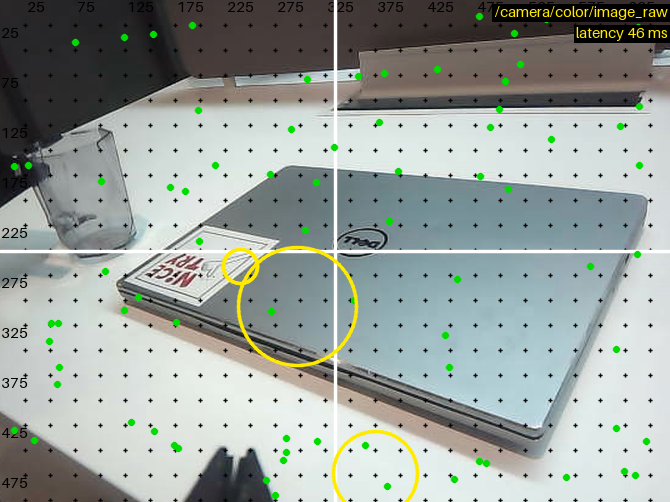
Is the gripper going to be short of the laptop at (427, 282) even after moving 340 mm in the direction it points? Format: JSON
{"estimate": false}
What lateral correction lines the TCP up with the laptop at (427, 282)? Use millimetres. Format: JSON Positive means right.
{"right_mm": 91}
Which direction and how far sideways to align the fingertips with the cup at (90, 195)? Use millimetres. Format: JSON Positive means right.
{"right_mm": -176}
